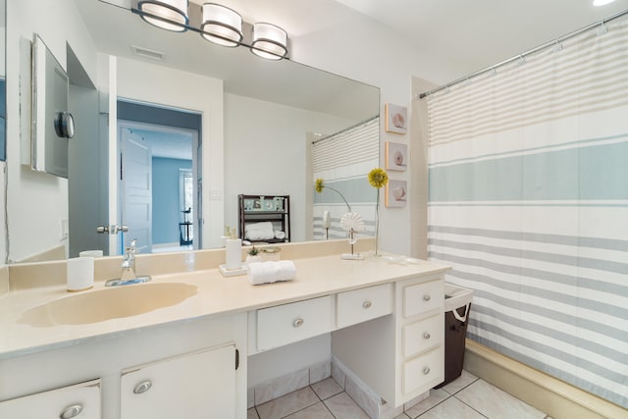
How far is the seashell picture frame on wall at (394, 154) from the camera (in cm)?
184.6
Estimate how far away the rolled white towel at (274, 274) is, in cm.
104.3
